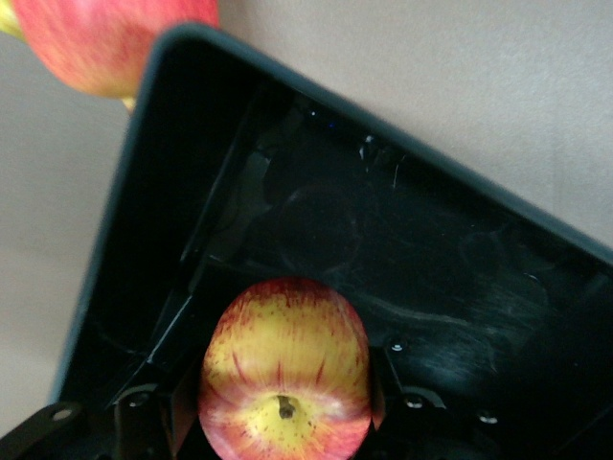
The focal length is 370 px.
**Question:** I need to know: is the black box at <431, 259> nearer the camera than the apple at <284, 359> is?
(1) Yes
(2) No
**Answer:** 2

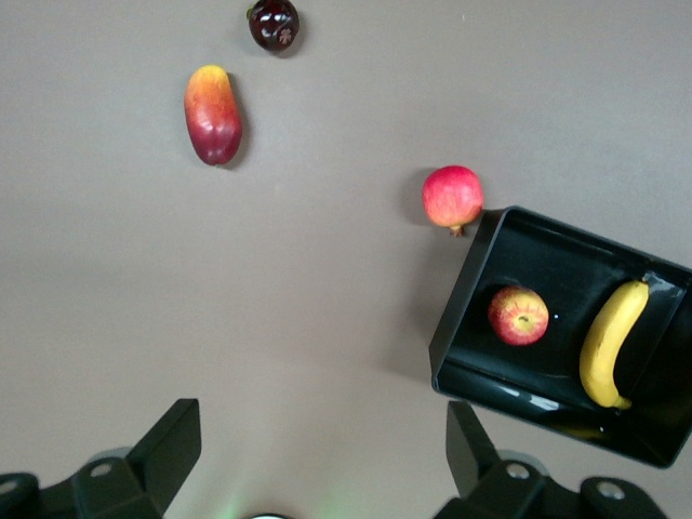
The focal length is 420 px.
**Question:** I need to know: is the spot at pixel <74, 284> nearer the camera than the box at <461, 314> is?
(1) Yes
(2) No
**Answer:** 2

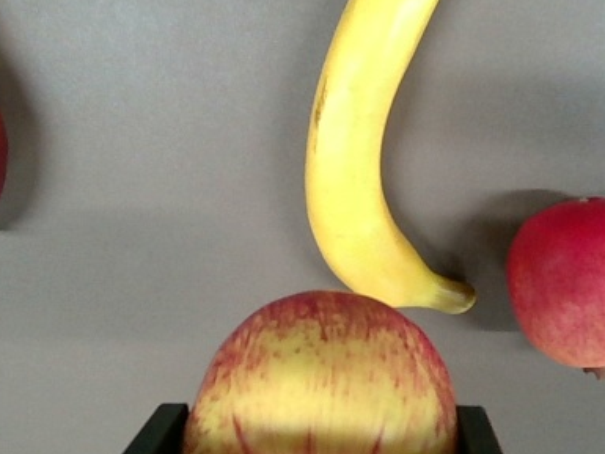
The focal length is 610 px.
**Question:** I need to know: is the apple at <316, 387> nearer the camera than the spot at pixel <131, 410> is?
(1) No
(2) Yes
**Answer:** 2

